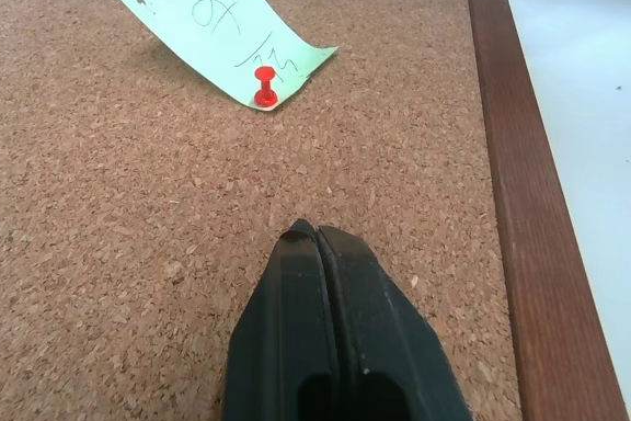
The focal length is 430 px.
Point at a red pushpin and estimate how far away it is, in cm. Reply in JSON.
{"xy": [266, 98], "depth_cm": 15.3}
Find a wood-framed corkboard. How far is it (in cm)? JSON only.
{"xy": [573, 413], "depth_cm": 8.2}
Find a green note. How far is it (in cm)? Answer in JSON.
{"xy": [201, 4], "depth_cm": 16.8}
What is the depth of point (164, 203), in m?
0.121
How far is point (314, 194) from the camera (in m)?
0.124
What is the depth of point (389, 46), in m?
0.184
